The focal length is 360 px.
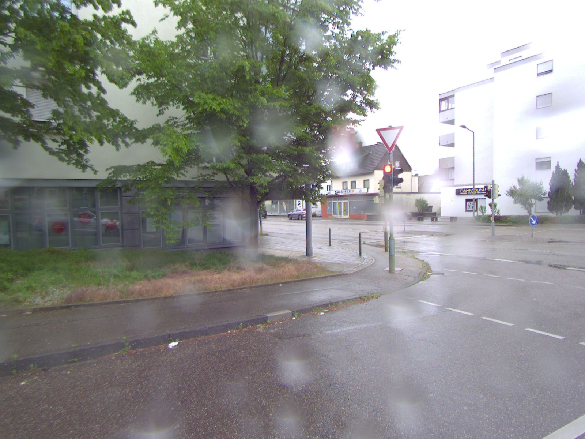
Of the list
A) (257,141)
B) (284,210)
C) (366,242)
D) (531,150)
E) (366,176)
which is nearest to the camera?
(257,141)

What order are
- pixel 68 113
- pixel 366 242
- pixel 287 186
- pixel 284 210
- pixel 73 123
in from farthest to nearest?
pixel 284 210 → pixel 366 242 → pixel 287 186 → pixel 68 113 → pixel 73 123

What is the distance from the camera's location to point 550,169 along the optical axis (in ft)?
98.6

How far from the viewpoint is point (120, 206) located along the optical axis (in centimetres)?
1115

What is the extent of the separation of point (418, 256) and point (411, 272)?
4.44 meters

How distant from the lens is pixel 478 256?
14.3m

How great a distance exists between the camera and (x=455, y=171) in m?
43.0

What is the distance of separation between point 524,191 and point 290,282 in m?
30.5

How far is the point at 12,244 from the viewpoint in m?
9.76

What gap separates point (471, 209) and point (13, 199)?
34362 millimetres

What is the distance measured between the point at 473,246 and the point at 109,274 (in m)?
16.0

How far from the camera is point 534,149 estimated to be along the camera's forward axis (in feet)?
109

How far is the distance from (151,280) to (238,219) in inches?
270

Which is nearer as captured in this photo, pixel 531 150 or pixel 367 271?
pixel 367 271

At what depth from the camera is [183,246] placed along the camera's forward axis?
11.7 metres

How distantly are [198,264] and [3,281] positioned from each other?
13.2ft

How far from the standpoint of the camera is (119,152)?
36.0 feet

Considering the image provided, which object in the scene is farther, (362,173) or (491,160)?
(362,173)

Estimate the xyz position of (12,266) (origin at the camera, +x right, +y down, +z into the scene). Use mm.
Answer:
(-5077, 820, 6502)

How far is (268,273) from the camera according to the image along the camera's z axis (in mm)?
8172

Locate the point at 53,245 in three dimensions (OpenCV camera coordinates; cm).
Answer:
(-681, 71, 1024)

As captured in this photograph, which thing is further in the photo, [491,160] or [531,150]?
[491,160]

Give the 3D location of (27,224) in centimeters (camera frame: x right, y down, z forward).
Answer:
(-746, 13, 1011)
